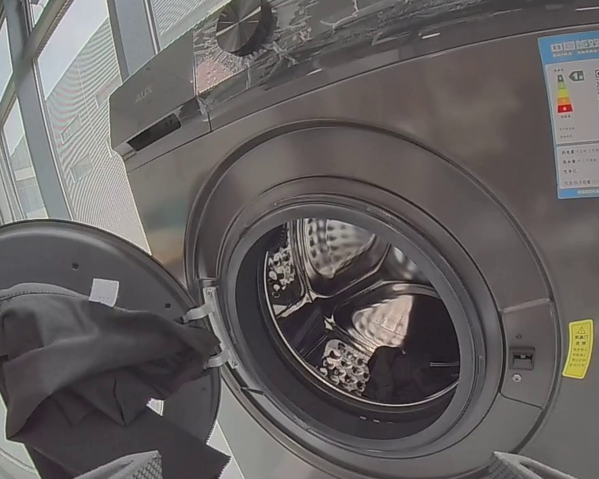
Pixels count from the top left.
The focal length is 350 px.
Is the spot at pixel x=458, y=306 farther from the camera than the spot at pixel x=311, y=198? No
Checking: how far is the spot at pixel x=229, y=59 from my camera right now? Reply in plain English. About 31.8 cm.
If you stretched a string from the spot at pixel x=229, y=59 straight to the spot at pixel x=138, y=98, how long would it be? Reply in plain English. Roughly 17.2 cm.
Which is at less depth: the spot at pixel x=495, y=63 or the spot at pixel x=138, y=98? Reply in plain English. The nearer one is the spot at pixel x=495, y=63.
